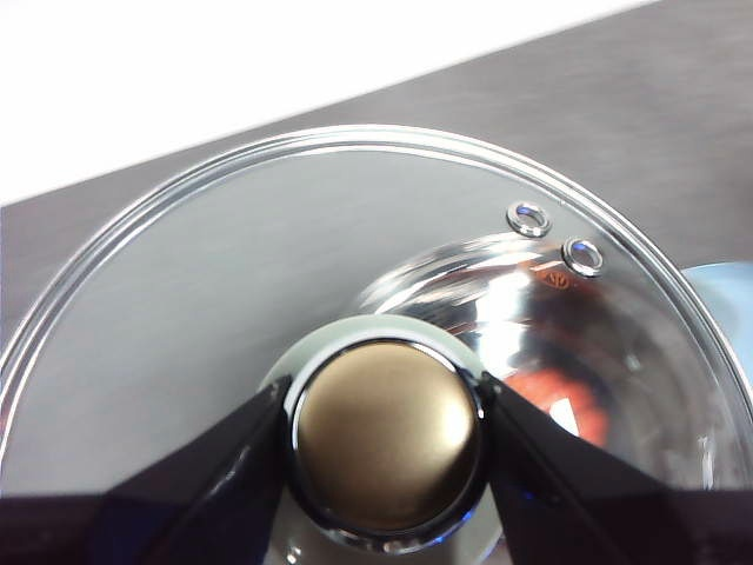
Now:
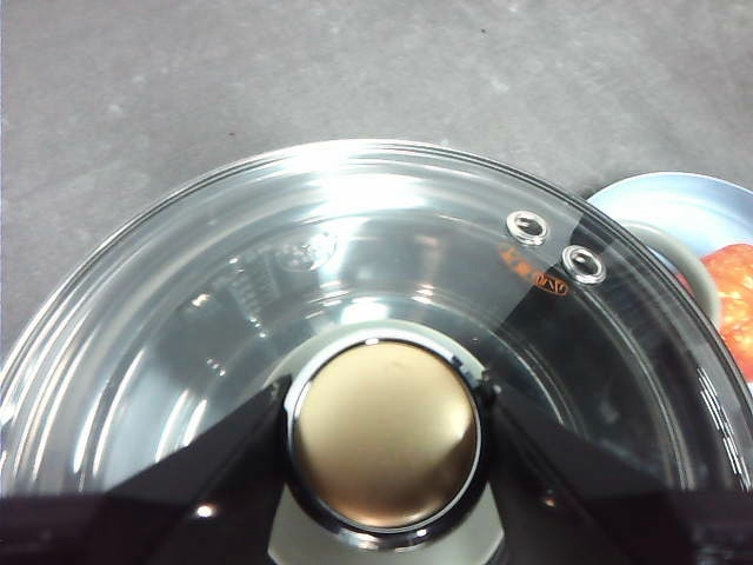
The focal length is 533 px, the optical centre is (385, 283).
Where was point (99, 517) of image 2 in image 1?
on the gripper
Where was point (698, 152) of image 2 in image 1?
out of view
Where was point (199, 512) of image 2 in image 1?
on the gripper
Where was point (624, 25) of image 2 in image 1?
[716, 164]
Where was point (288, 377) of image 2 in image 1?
on the gripper
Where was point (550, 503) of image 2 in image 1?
on the gripper
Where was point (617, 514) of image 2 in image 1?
on the gripper
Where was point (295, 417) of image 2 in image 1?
moved
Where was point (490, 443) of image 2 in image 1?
on the gripper
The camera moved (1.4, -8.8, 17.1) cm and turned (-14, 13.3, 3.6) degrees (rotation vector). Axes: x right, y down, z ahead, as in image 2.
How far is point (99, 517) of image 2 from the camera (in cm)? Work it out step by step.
Match in image 1: it moves with the camera, so can't triangulate
Depth by eye ≈ 5.5 cm
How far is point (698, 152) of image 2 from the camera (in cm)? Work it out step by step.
Match in image 1: out of view, so can't triangulate
Depth by eye ≈ 41.0 cm
